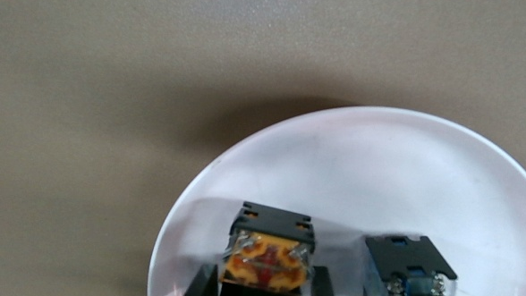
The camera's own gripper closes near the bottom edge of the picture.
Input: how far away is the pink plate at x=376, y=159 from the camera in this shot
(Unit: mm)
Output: 151
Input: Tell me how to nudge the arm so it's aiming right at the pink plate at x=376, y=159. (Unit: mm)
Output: right: 49, up: 61
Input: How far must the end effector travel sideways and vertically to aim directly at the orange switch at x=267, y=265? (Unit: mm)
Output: right: 2, up: 23
